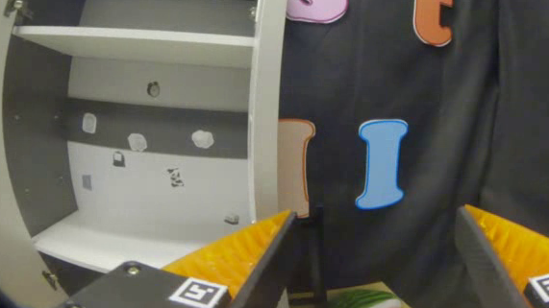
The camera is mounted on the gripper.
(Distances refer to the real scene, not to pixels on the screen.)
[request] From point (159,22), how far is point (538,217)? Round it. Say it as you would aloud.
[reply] One hundred fifteen centimetres
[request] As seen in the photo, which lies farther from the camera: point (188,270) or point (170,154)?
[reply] Point (170,154)
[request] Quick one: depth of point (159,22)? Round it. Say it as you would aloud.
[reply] Fifty-nine centimetres
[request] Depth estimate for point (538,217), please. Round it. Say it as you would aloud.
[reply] Sixty-three centimetres
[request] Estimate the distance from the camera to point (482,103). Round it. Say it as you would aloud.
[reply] Seventy-eight centimetres
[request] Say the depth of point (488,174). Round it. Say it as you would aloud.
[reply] Eighty-two centimetres
